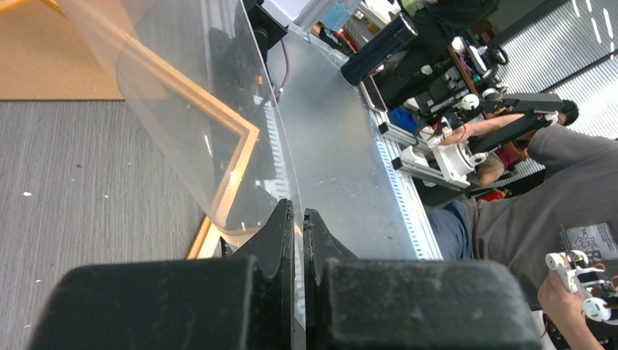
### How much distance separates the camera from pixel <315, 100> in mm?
It's roughly 711mm from the lens.

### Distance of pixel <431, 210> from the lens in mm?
The camera is 918mm from pixel <431, 210>.

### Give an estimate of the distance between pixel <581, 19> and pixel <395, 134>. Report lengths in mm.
I'd say 3748mm.

